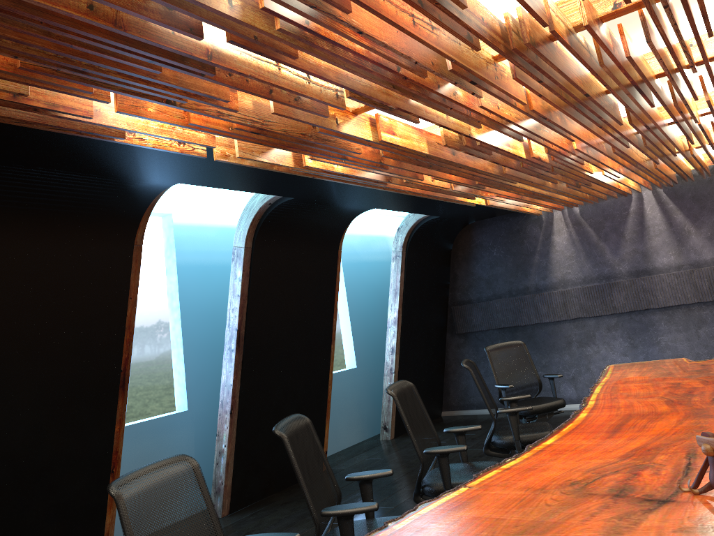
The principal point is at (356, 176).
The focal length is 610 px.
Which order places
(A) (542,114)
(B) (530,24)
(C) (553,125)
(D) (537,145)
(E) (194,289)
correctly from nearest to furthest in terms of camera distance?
(B) (530,24) → (A) (542,114) → (C) (553,125) → (D) (537,145) → (E) (194,289)

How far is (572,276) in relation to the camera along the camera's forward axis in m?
9.33

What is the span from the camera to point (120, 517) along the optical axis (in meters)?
2.40

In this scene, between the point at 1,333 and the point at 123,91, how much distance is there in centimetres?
261

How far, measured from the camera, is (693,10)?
4.54m

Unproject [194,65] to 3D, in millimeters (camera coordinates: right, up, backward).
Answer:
(-730, 494, -2741)

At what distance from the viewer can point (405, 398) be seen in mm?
4505

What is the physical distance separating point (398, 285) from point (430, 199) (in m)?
2.10

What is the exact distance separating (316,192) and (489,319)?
507 centimetres

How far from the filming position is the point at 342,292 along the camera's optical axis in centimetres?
980

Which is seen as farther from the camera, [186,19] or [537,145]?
[537,145]

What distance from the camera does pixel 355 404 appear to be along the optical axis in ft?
30.3

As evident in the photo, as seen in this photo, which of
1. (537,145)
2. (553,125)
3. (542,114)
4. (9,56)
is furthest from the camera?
(537,145)

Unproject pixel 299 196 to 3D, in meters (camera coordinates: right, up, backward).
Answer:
(-0.59, -0.21, -6.24)

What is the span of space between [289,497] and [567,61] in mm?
5436

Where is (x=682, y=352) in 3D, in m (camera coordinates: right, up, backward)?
(4.47, -2.42, -8.38)

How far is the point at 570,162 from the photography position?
600cm

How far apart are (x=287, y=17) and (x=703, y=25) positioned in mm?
3886

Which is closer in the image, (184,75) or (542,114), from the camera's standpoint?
(184,75)

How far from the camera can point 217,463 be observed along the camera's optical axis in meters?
6.33

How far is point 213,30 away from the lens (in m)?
2.80

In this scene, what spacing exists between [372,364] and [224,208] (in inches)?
148

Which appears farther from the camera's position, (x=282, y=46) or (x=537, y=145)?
(x=537, y=145)
